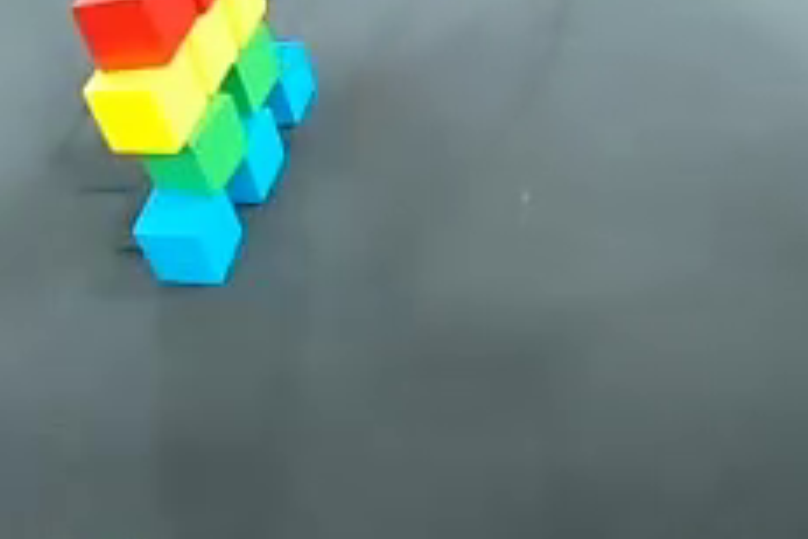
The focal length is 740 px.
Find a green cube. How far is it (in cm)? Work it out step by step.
Position in the image: (208, 162)
Endpoints: (169, 187), (242, 121)
Span in pixels = sqrt((242 - 169)^2 + (187 - 121)^2) = 98 px
True span: about 3.9 cm
Distance = focal length * true span / span in pixels = 740 * 3.9 / 98 = 29.4 cm
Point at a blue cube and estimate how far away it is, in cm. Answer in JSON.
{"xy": [183, 232], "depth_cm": 27.1}
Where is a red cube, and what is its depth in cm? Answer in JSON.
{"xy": [138, 8], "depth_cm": 21.7}
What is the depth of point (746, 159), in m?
0.302
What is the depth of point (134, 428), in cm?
25.8
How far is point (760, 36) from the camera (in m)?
0.354
